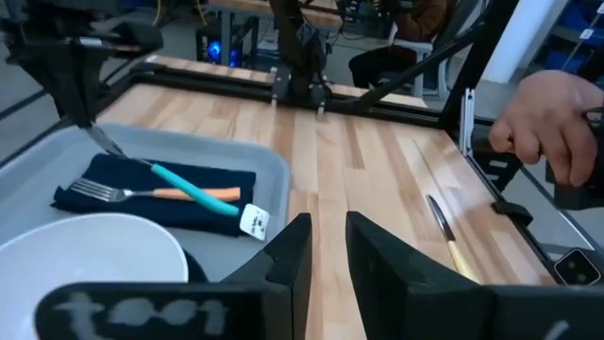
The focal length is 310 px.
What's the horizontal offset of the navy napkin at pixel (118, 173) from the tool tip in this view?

26.8 cm to the left

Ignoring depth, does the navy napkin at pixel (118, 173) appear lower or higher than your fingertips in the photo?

Higher

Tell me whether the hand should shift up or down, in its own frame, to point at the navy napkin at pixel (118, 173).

Down

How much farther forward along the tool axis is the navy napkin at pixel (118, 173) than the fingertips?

Approx. 29.7 cm

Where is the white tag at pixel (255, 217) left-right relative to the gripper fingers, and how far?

7.4 cm to the left

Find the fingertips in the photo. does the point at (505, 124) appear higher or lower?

Higher

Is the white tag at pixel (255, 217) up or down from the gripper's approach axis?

Down

